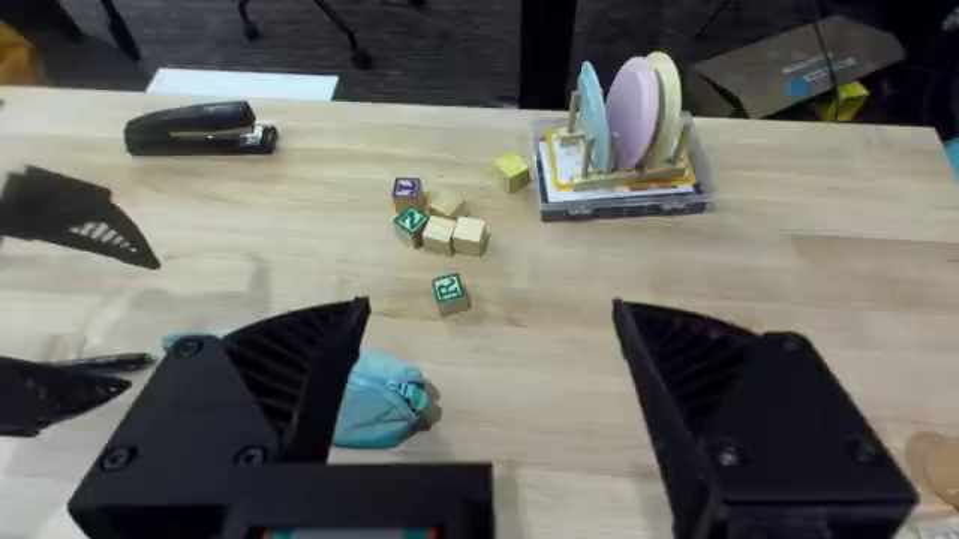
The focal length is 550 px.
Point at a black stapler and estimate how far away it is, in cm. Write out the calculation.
Position in the image: (201, 129)
Endpoints: (125, 128), (274, 128)
Size in the image = 274 − 125 = 149 px
Physical size ≈ 17.8 cm
Depth = focal length × physical size ÷ size in the image = 550 × 17.8 ÷ 149 = 65.7 cm
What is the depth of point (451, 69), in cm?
204.2
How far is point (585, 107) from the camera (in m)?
0.561
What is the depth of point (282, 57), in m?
2.104
